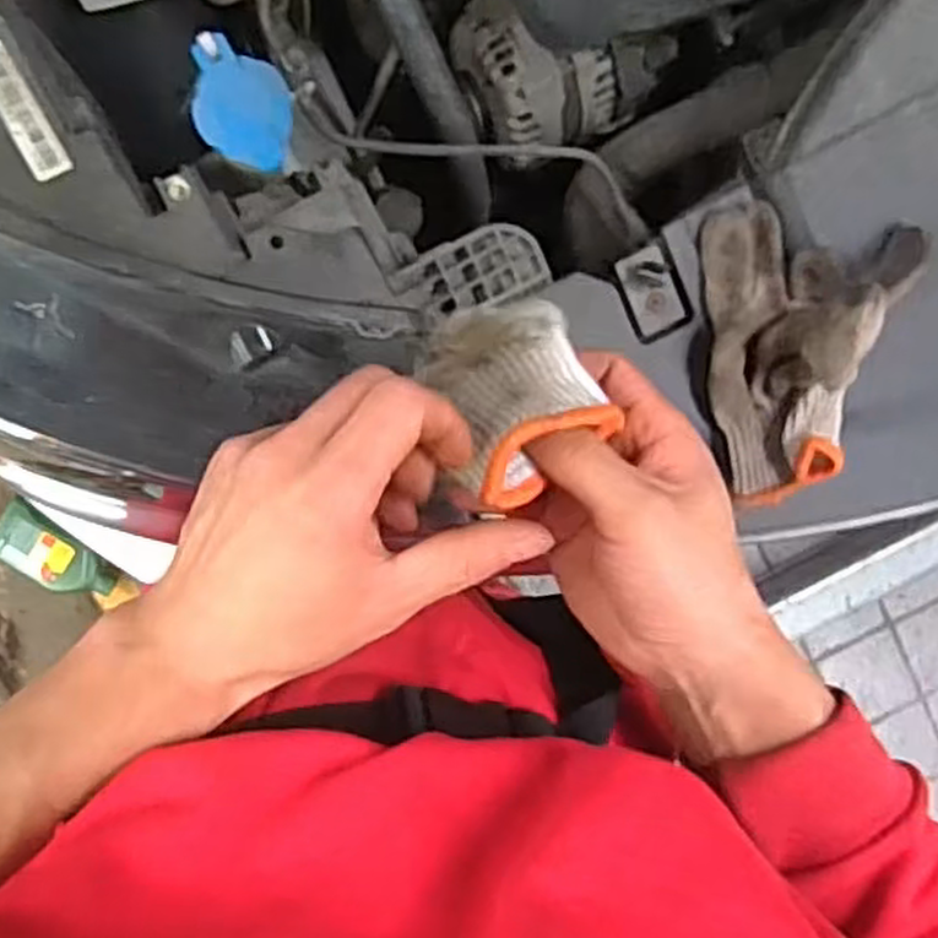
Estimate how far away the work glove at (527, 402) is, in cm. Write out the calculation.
Opposite edges: (441, 324), (541, 494)
True size: about 8.1 cm
Size in the image = sqrt((541 - 441)^2 + (494 - 324)^2) = 197 px
Focal length: about 950 px
Distance from the camera = focal length * true size / size in the image = 950 * 8.1 / 197 = 39.1 cm
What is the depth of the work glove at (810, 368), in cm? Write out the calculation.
Opposite edges: (753, 196), (753, 508)
True size: about 17.5 cm
Size in the image = 508 - 196 = 312 px
Distance from the camera = focal length * true size / size in the image = 950 * 17.5 / 312 = 53.3 cm
